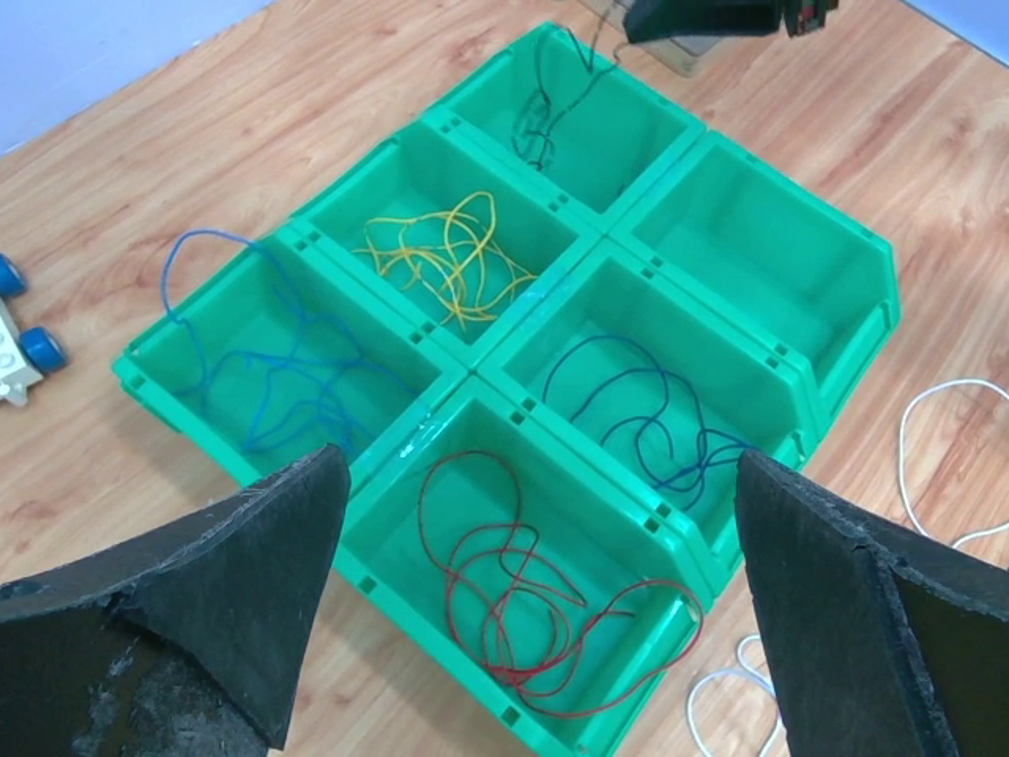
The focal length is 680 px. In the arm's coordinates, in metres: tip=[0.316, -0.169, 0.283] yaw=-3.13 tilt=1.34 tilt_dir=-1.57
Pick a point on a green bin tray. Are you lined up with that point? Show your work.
Green bin tray: at (254, 311)
Spot straight below the gripper: (512, 618)
Gap right in the image ≈ -0.175 m
Gap up in the image ≈ 0.185 m
Image right, in the arm's axes = (cos(yaw), sin(yaw)) = (cos(-3.13), sin(-3.13)) = (-1.000, -0.012)
Image up, in the arm's axes = (-sin(yaw), cos(yaw)) = (0.012, -1.000)
Move = gap right * image right + gap up * image up = -0.175 * (-1.000, -0.012) + 0.185 * (0.012, -1.000) = (0.177, -0.183) m
New position = tip + move = (0.316, -0.169) + (0.177, -0.183) = (0.493, -0.352) m
Length of the move = sqrt(0.177^2 + (-0.183)^2) = 0.255 m
Lined up (within 0.02 m)? 0.255 >= 0.02, so no
